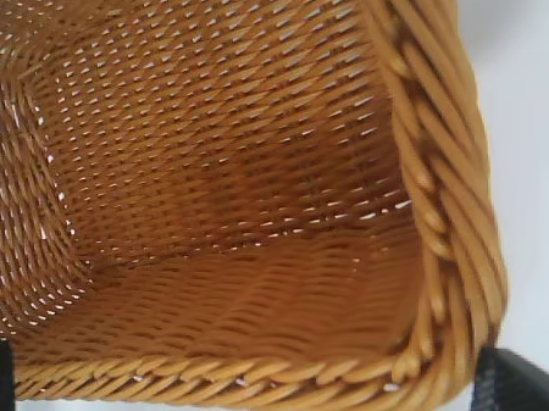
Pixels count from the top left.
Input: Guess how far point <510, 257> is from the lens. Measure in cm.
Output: roughly 25.9 cm
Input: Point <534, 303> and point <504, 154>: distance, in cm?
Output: roughly 6.2 cm
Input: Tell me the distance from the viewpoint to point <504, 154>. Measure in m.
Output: roughly 0.255 m
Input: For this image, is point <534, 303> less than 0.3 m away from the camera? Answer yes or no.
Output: yes
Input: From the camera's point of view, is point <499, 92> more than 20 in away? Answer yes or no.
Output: no
